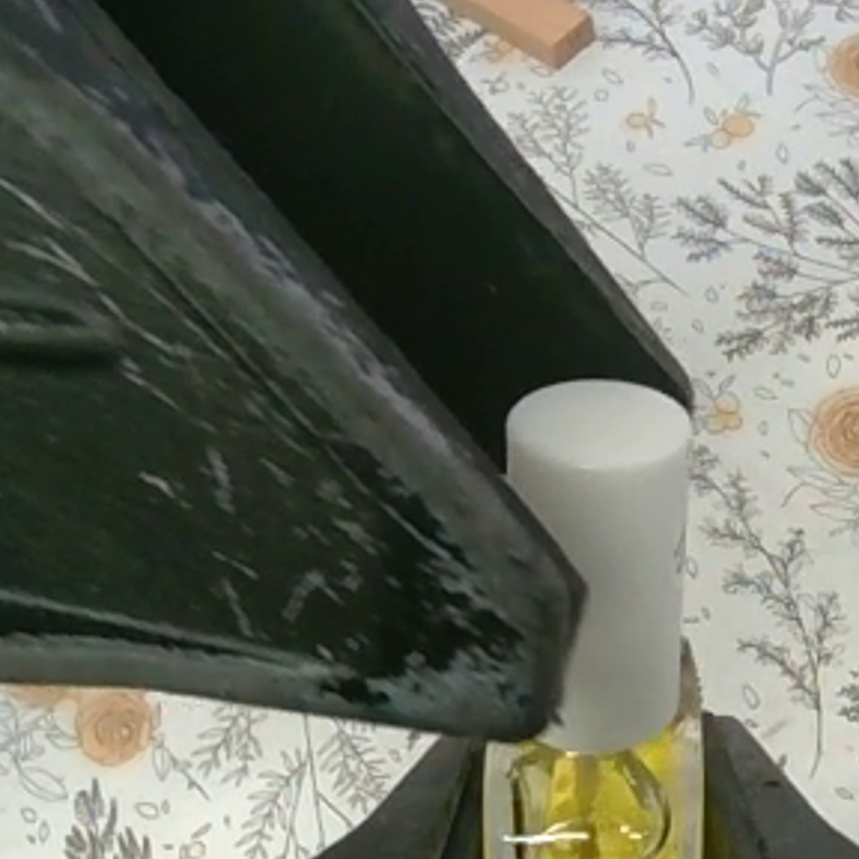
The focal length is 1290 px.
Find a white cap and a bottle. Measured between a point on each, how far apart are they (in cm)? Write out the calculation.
White cap: pixel (595, 430), depth ≈ 10.3 cm
Bottle: pixel (595, 794), depth ≈ 11.6 cm
Offset across the image ≈ 3.1 cm
Depth offset = 11.6 - 10.3 = 1.3 cm
Total distance = sqrt(offset across the image^2 + depth offset^2) = sqrt(3.1^2 + 1.3^2) = 3.4 cm
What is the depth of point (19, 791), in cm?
43.9
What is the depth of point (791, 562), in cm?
44.5
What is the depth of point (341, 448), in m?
0.08
